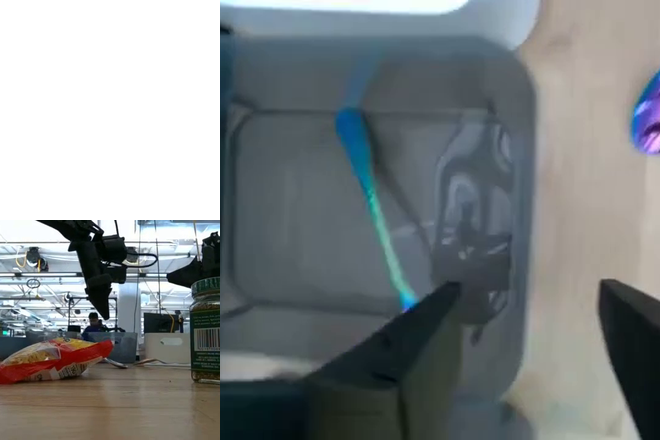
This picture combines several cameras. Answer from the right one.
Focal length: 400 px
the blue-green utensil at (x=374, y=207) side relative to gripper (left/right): Left
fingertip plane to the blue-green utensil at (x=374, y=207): 12.5 cm
